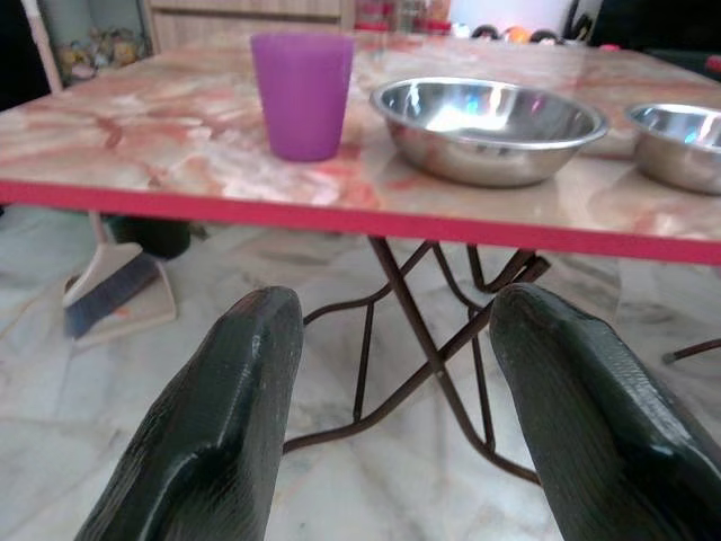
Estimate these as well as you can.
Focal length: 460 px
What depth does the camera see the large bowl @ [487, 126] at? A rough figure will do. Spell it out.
thirty-nine centimetres
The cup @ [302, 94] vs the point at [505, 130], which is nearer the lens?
the cup @ [302, 94]
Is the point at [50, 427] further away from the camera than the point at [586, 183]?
yes
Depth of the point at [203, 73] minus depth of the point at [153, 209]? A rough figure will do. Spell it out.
twenty-eight centimetres
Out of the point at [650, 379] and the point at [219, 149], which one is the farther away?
the point at [219, 149]
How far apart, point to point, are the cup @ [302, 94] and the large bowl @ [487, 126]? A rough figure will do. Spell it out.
seventeen centimetres
